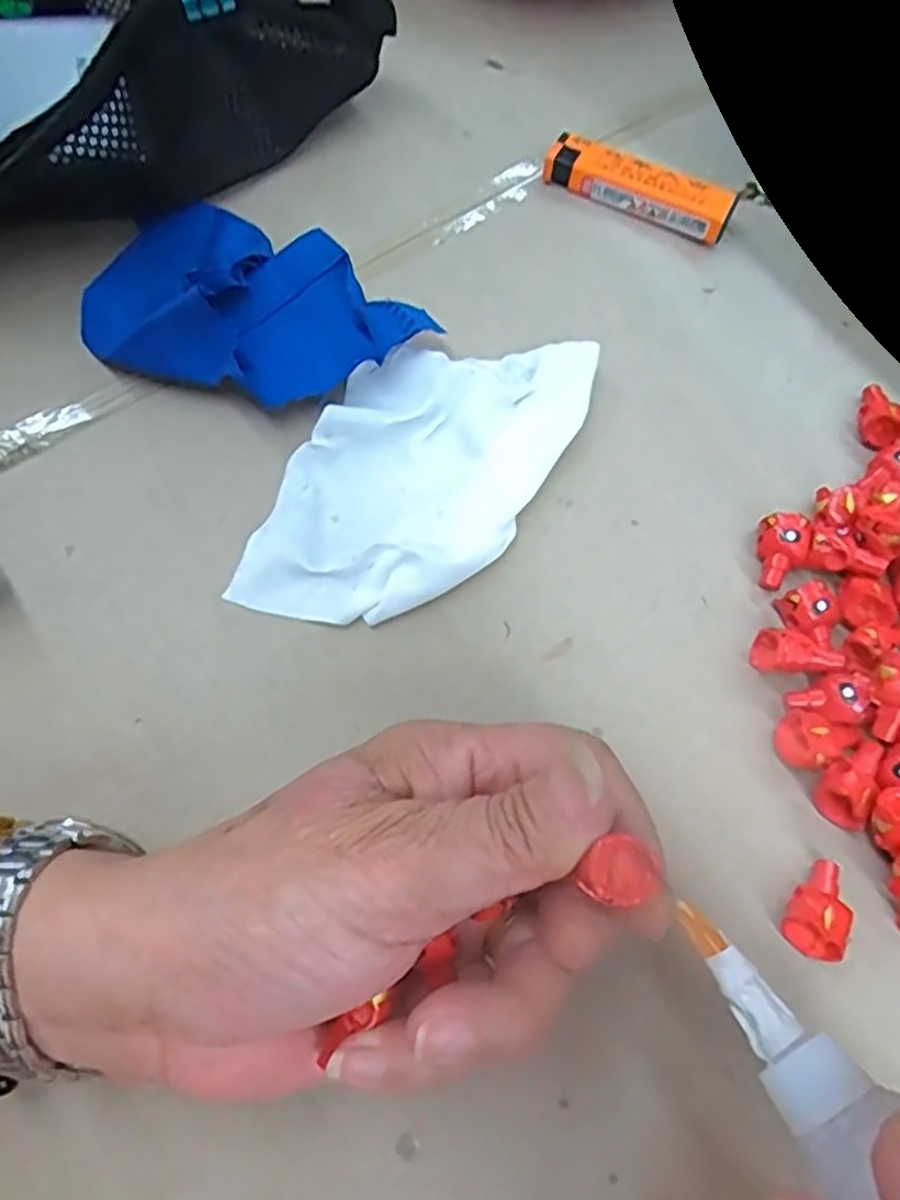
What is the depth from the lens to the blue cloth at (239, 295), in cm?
28.8
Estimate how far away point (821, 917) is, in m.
0.213
